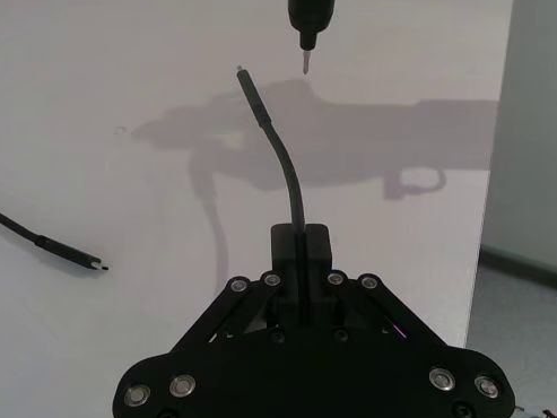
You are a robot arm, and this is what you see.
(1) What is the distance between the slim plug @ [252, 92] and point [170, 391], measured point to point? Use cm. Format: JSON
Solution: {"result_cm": 26.7}
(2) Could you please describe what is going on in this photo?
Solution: A black gripper with jointed linkages holds a dark cable upright over a pale surface, and the cable ends in a slim connector. Another cable end lies at the left, and a dark tool-like object with a thin metallic tip is at the top. Soft shadows fall across the surface.
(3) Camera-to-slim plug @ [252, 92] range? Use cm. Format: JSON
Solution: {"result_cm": 33.5}
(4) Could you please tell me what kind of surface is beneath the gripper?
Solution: A plain, pale flat surface.
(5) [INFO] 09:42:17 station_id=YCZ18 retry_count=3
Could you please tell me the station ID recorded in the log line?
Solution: The station ID is YCZ18.
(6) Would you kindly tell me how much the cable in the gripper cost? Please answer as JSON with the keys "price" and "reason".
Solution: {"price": null, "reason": "The cable's price can't be told from the photo."}
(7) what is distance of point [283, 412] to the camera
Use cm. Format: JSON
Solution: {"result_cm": 9.7}
